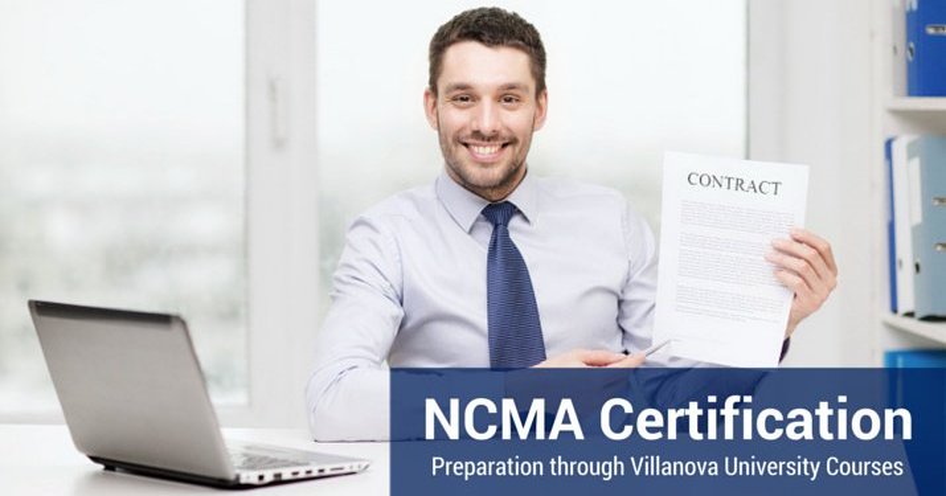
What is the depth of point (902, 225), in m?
2.727
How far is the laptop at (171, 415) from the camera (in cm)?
157.0
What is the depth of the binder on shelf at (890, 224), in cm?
278.7
